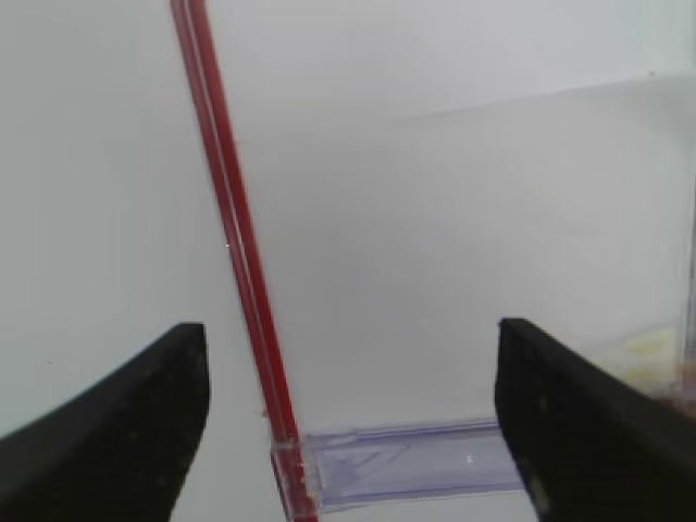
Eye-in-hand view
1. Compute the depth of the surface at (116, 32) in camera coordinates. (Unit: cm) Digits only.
17.6
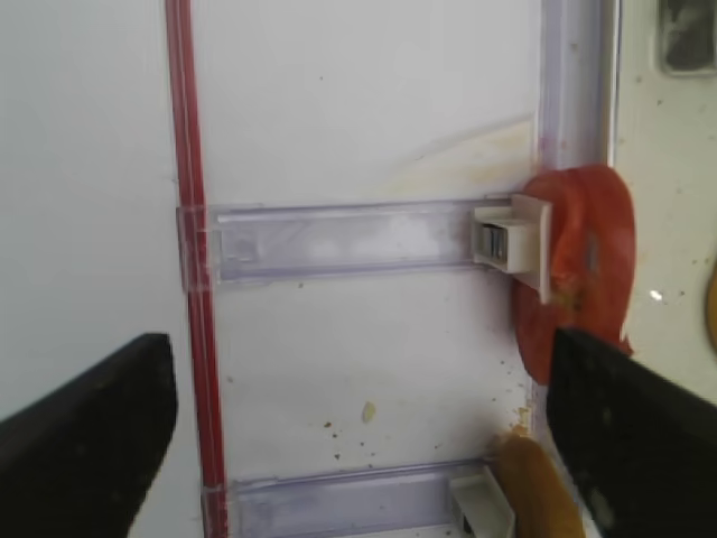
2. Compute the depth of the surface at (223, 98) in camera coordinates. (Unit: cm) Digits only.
24.1
